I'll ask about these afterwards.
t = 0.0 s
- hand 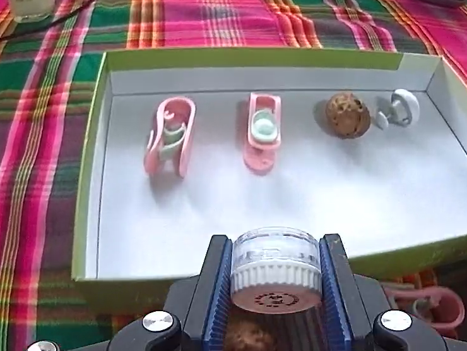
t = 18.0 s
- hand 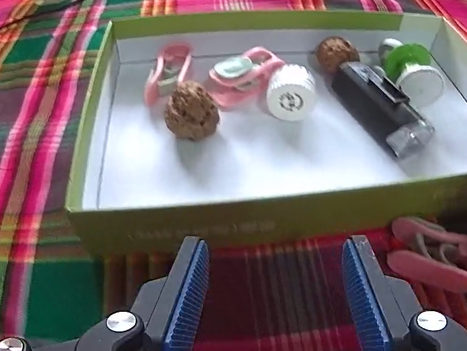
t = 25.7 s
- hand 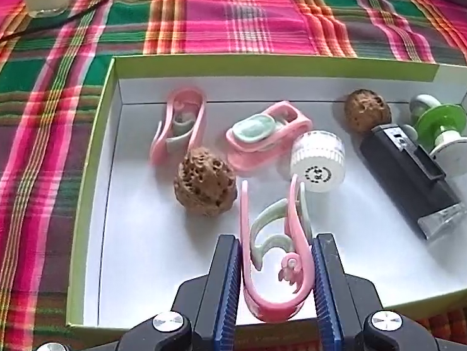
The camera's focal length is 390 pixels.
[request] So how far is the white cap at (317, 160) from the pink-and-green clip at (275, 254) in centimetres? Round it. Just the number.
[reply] 7
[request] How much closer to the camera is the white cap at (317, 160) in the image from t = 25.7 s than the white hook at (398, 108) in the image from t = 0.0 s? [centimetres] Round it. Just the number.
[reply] 7
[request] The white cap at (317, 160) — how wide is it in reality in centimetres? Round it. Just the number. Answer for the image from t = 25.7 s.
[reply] 3
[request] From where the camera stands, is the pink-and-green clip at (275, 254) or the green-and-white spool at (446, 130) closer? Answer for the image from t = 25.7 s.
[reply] pink-and-green clip
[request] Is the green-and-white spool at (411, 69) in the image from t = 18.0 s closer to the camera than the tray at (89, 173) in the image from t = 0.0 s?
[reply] no
